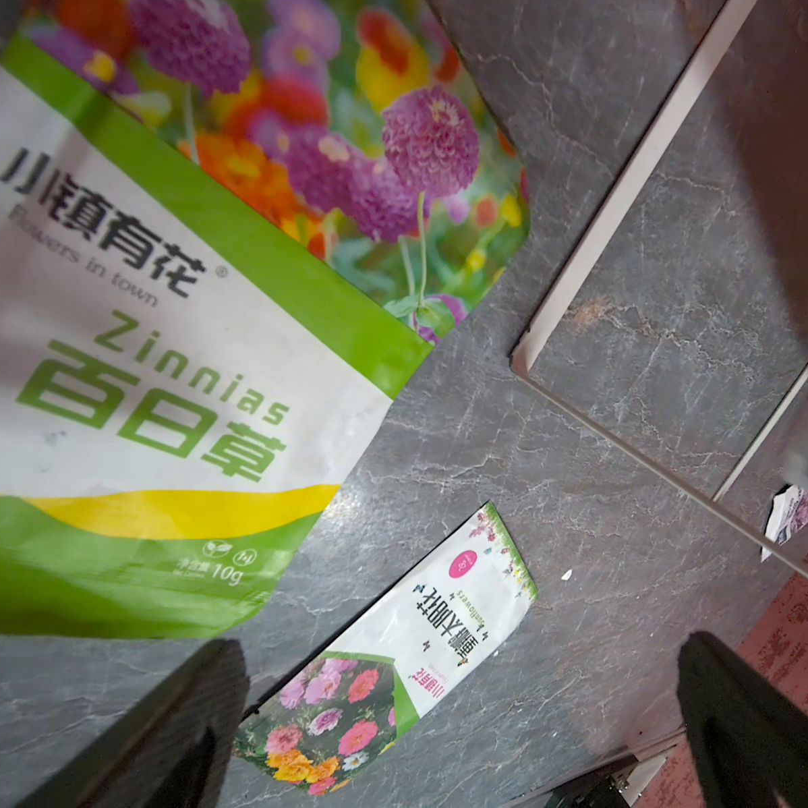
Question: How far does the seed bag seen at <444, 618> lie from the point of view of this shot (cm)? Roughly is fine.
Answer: 23

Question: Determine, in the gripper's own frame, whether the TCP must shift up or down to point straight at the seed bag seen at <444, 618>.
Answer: down

